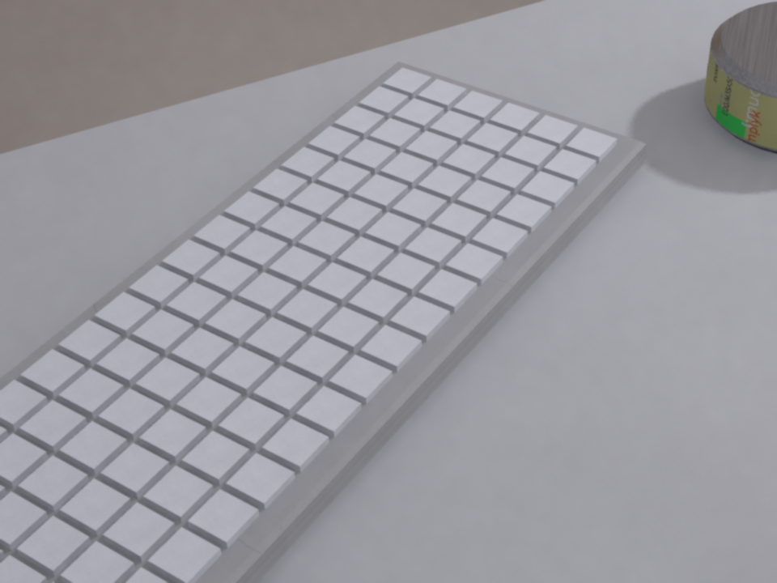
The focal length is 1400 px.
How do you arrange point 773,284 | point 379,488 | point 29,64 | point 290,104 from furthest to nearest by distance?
1. point 29,64
2. point 290,104
3. point 773,284
4. point 379,488

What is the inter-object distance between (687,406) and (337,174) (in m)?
0.179

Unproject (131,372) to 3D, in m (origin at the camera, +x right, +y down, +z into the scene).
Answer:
(-0.092, 0.029, 0.501)

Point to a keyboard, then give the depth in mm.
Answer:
(288, 334), 513 mm

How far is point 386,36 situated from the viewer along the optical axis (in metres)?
2.559

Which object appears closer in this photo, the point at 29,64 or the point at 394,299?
the point at 394,299

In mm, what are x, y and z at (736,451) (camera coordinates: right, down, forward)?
(120, 55, 485)

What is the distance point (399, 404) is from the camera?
49.0 centimetres

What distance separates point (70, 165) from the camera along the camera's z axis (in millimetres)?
630

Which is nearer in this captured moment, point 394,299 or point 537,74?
point 394,299

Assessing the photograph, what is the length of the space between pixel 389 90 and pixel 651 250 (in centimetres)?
14.6

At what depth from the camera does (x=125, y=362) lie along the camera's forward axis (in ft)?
1.656

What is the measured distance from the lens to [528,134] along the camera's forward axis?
0.608m

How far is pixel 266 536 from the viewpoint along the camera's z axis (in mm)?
445

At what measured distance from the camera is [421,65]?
68.5cm

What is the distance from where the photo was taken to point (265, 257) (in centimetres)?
54.8

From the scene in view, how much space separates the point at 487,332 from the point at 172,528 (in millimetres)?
149

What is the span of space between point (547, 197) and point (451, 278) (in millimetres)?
65
